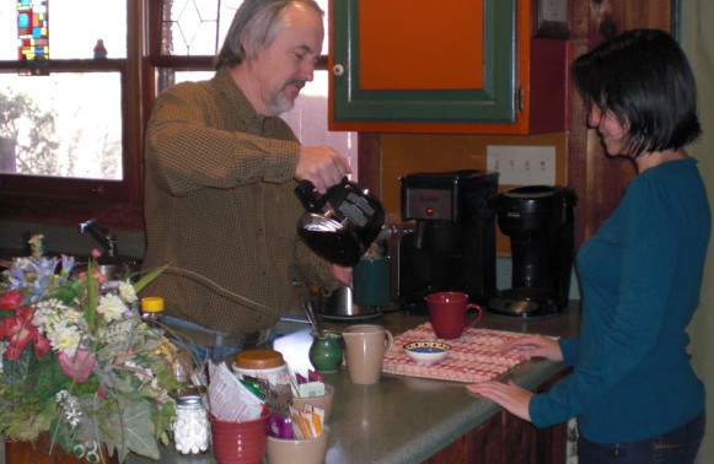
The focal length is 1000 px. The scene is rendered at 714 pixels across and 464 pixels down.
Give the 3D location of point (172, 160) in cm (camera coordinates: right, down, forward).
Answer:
(-37, -14, 200)

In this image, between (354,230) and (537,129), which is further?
(537,129)

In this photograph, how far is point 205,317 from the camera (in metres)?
2.32

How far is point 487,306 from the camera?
9.19 feet

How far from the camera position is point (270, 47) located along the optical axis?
2.33m

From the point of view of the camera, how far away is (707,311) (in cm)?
258

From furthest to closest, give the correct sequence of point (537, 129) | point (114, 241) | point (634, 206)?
1. point (114, 241)
2. point (537, 129)
3. point (634, 206)

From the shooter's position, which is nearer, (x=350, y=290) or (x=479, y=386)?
(x=479, y=386)

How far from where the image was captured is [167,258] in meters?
2.31

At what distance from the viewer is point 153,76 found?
378 cm

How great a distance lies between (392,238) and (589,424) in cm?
108

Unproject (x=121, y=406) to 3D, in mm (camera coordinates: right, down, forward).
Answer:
(-327, 243, 1409)

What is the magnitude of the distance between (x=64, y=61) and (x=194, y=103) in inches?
78.0

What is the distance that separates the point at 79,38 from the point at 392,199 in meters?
1.62

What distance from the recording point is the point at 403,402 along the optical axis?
1979 mm

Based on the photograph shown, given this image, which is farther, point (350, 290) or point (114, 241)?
point (114, 241)

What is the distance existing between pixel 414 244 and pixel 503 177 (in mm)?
399

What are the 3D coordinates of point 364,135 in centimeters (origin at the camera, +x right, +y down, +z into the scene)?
(2, -31, 322)

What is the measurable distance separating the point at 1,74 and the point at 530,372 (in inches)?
117

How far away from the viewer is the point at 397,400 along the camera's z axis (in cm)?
198

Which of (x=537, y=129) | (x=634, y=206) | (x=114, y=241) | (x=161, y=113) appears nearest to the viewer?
(x=634, y=206)

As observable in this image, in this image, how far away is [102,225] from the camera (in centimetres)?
397

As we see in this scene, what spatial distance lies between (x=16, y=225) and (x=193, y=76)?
3.46 ft
